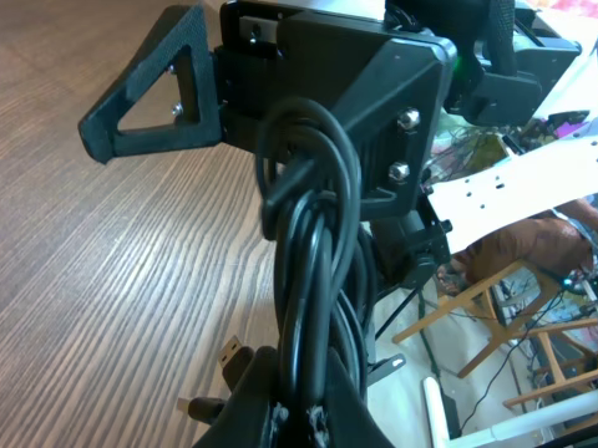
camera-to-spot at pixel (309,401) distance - 8cm
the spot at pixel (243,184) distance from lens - 53cm
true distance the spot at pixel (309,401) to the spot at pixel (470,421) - 210cm
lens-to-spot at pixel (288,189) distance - 11cm
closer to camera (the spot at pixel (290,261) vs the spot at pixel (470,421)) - The spot at pixel (290,261)
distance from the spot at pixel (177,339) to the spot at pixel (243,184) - 24cm
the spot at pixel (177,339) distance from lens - 35cm
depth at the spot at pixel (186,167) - 48cm
